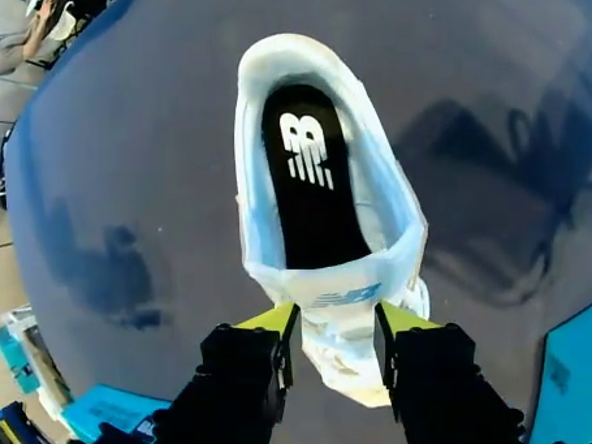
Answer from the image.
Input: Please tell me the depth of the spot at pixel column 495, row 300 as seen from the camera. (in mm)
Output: 206 mm
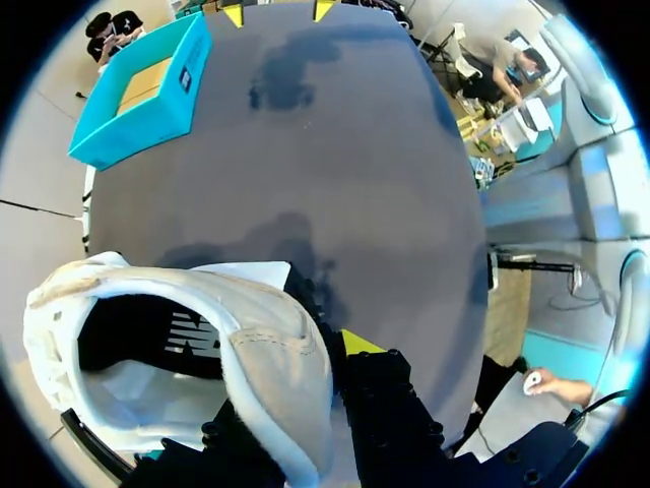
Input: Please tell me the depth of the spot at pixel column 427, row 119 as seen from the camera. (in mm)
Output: 405 mm
